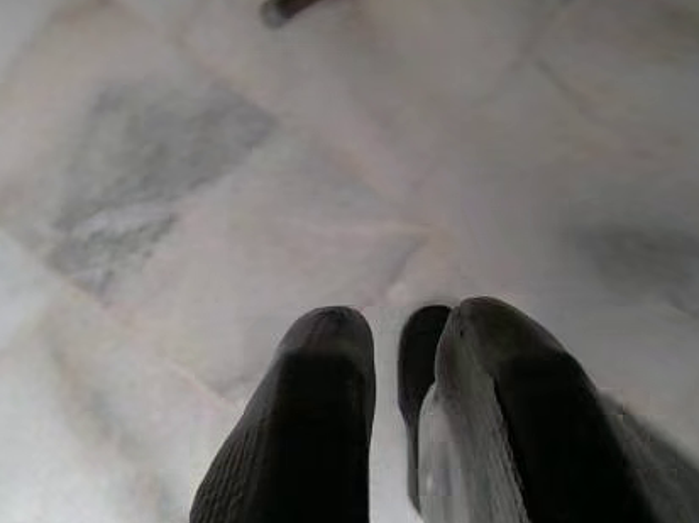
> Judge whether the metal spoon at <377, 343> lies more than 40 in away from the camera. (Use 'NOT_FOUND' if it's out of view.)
NOT_FOUND
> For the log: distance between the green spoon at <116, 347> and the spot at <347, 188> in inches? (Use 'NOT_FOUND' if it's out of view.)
NOT_FOUND
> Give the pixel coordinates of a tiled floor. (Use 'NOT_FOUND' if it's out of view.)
<66, 178>
